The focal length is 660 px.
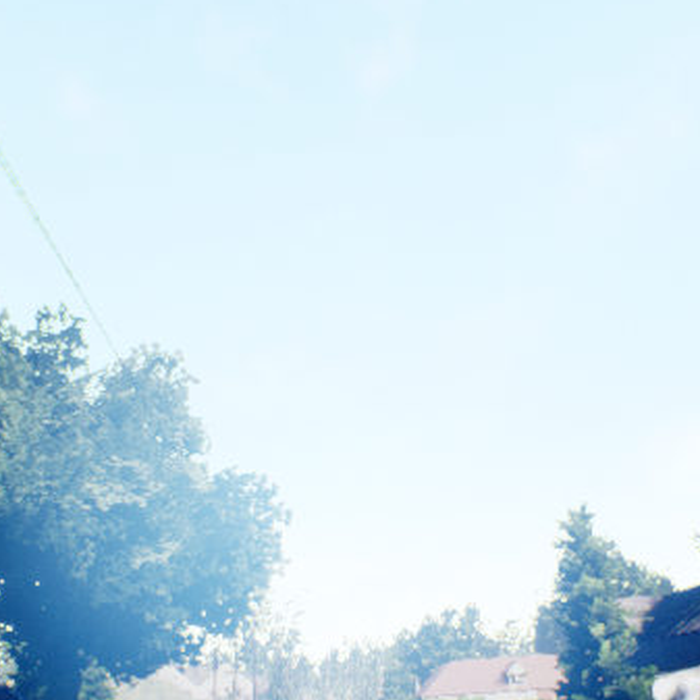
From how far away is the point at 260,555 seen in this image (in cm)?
3151

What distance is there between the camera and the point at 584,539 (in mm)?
47769

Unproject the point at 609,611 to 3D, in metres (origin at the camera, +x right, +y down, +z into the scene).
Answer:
(18.25, 18.67, 44.15)

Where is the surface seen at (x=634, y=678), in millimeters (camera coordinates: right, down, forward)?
(19490, 22686, 42271)

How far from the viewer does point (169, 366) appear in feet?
133

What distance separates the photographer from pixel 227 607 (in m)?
32.9

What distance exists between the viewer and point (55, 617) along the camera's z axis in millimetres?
26150

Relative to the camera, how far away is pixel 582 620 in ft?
145

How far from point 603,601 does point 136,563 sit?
34641mm

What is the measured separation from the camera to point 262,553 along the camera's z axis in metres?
29.4

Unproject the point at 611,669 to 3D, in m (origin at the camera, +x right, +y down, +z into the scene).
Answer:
(17.84, 22.02, 42.17)

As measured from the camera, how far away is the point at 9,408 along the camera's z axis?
87.0 ft

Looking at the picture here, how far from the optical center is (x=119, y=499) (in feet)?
78.8
